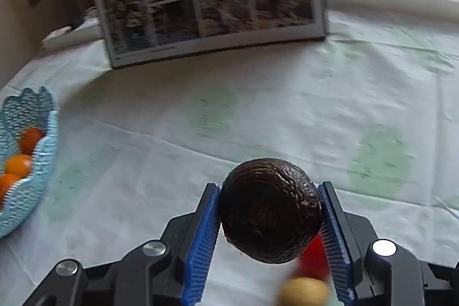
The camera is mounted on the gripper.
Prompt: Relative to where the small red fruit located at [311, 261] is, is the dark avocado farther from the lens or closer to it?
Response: closer

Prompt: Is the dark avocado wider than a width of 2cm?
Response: Yes.

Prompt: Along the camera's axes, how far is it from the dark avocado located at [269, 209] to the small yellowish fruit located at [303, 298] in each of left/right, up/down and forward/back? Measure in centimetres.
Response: right 1.7, down 5.9 and forward 2.9

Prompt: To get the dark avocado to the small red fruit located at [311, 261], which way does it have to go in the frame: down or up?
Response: down

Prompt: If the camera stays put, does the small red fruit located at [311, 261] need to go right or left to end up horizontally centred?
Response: left

